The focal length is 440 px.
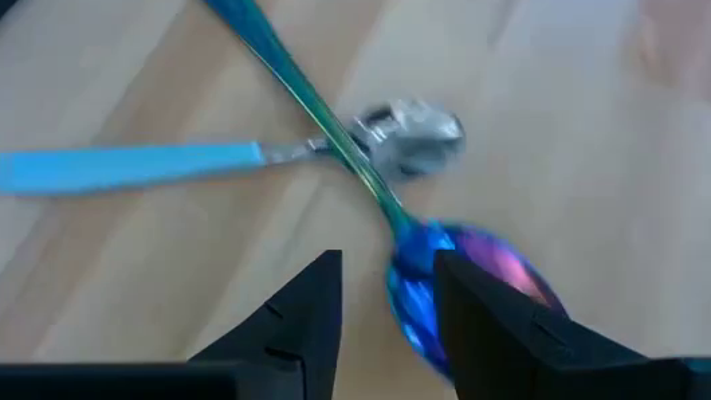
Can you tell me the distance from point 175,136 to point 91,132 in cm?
3.1

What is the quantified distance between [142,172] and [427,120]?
0.10 m

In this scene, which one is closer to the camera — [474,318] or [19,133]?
[474,318]

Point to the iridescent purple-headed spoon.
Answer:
(490, 258)

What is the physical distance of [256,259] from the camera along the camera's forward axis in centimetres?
14.6

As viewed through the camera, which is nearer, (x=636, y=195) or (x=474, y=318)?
(x=474, y=318)

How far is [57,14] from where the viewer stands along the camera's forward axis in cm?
17.9

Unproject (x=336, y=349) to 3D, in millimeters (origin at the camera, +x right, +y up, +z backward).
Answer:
(-4, -31, -89)

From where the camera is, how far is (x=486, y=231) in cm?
14.8

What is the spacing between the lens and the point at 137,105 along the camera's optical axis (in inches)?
6.49

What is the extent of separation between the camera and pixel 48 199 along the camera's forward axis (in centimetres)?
15.2

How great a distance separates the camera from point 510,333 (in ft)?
0.22

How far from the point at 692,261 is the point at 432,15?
0.428 feet

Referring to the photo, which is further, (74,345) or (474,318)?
(74,345)

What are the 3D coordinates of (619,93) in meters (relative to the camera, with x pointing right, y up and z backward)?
(0.101, 0.041, -0.166)

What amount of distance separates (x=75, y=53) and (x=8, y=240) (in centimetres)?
7.7

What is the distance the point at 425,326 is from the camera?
0.12m

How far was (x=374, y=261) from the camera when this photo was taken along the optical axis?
14.5cm
